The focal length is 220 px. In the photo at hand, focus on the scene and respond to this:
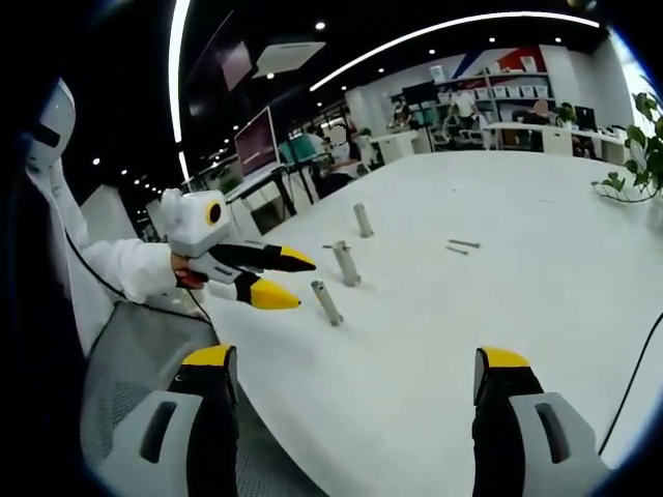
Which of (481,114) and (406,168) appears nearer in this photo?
(406,168)

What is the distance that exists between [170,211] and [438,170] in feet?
2.53

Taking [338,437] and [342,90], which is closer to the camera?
[338,437]

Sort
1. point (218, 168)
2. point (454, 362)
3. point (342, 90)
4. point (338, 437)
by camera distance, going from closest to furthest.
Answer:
1. point (338, 437)
2. point (454, 362)
3. point (218, 168)
4. point (342, 90)

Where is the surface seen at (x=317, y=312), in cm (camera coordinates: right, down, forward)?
(-3.7, 7.9, 28.6)

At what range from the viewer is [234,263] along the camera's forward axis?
249mm

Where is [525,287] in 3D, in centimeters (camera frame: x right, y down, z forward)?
(21.0, 3.9, 19.0)

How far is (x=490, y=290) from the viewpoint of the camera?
0.21 meters

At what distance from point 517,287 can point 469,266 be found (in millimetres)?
75

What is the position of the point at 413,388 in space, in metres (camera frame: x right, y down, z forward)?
(0.059, 0.116, 0.156)

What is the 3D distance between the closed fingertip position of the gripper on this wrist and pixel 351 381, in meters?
0.08

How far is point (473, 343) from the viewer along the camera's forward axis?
0.17 metres

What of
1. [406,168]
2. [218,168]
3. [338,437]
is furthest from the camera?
[218,168]

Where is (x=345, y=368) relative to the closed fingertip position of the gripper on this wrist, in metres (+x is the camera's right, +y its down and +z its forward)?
(-0.004, 0.053, 0.073)

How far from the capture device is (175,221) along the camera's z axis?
183 mm

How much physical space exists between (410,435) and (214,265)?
0.24 metres

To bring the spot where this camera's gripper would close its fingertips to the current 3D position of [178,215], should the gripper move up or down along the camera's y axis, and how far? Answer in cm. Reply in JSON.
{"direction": "up", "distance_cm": 10.2}

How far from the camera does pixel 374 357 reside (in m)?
0.20

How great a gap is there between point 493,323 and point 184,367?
246 millimetres

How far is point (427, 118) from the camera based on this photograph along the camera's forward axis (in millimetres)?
3284

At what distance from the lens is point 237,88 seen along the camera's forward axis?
0.54m

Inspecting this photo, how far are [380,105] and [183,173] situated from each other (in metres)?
5.38

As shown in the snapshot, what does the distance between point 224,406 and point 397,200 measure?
22.00 inches

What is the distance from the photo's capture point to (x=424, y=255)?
31.5 centimetres

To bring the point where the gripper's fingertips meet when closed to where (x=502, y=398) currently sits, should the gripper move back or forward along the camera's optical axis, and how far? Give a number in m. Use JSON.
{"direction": "back", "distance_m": 0.072}

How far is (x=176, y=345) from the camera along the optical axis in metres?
0.23

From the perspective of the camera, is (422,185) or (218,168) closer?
(422,185)
